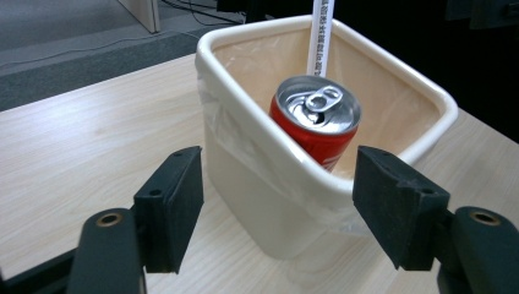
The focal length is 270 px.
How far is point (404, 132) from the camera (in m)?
0.24
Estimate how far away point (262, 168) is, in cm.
17.1
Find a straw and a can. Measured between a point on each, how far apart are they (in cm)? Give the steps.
Straw: pixel (317, 27), depth ≈ 23.5 cm
Can: pixel (313, 110), depth ≈ 15.9 cm
Gap in the image plane ≈ 8.6 cm
Depth gap = 23.5 - 15.9 = 7.6 cm
Distance = √(gap in the image plane² + depth gap²) = √(8.6² + 7.6²) = 11.5 cm
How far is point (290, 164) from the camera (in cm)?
14.2
